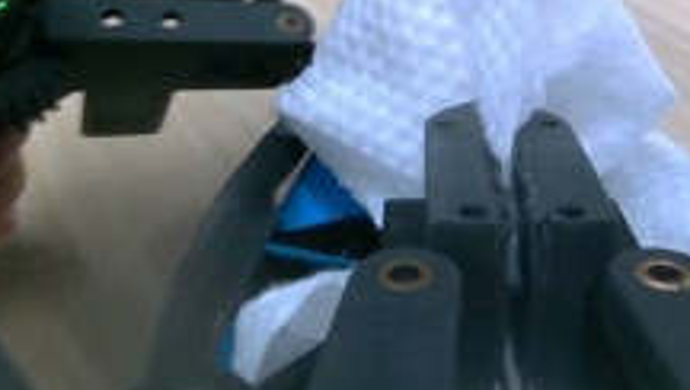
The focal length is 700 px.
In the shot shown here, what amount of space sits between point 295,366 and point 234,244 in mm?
53

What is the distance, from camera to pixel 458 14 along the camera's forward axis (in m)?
0.10

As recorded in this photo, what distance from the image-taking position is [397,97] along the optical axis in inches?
3.98

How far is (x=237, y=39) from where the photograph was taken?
0.443 feet

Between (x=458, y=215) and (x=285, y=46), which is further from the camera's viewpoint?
(x=285, y=46)

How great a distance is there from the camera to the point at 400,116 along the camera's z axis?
0.329 feet

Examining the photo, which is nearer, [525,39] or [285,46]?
[525,39]

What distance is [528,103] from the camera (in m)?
0.10

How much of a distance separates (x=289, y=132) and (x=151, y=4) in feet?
0.12

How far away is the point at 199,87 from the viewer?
0.14m

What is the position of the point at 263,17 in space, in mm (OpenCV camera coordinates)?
(-16, -36, 140)

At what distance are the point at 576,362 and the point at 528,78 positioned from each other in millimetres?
39

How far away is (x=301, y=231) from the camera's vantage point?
0.12m

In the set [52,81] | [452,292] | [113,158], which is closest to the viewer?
[452,292]

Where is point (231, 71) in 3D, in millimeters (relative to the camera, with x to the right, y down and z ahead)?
(-23, -25, 143)

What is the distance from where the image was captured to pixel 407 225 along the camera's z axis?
3.32 inches

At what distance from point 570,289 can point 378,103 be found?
0.04 m

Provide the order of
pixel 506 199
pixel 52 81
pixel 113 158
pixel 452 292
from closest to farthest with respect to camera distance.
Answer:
1. pixel 452 292
2. pixel 506 199
3. pixel 52 81
4. pixel 113 158

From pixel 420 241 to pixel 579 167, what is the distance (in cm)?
2.1

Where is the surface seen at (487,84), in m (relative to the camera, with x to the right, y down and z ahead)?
(0.020, -0.016, 0.096)

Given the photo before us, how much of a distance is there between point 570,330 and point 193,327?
5.5cm

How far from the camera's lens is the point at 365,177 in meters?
0.10

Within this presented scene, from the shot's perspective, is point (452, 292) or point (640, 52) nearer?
point (452, 292)
